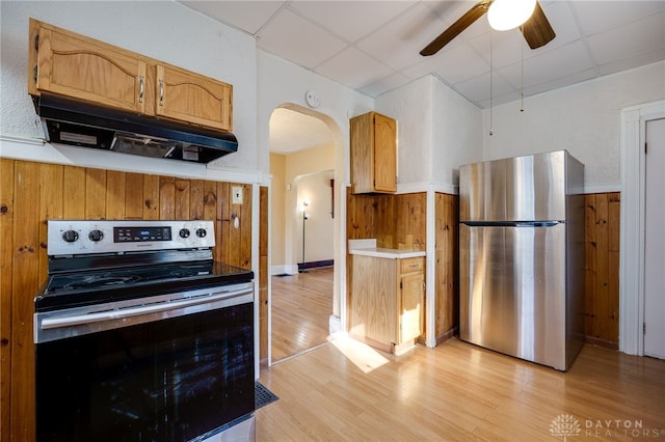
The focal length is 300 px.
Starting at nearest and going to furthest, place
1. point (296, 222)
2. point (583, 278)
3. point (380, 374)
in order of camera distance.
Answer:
point (380, 374)
point (583, 278)
point (296, 222)

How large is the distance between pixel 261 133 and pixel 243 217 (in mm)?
706

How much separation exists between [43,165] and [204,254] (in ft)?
2.89

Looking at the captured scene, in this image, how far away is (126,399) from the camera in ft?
3.74

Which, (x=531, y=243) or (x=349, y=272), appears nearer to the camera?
(x=531, y=243)

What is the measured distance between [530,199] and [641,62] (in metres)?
1.61

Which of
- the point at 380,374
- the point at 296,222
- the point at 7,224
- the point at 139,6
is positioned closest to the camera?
the point at 7,224

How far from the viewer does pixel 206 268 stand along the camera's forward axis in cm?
160

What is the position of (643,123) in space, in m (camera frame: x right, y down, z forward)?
(2.72, -0.85, 2.58)

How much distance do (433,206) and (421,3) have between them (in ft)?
5.20

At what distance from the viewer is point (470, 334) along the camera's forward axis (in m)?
2.79

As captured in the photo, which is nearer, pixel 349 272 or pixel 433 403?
pixel 433 403

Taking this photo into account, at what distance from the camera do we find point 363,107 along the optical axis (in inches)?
126

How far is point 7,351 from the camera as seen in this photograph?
1329 millimetres

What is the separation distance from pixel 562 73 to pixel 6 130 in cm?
398

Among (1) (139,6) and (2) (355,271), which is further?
(2) (355,271)

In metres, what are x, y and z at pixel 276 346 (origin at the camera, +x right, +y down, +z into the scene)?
(-0.52, 1.16, 2.75)

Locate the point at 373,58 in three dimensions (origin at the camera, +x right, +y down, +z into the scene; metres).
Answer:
(0.35, -1.37, 2.50)

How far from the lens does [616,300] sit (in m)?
2.68

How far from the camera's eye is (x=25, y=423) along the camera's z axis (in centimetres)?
136

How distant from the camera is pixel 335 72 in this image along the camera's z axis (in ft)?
8.94

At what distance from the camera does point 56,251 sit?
1.41 m

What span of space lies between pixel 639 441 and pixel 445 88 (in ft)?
9.48
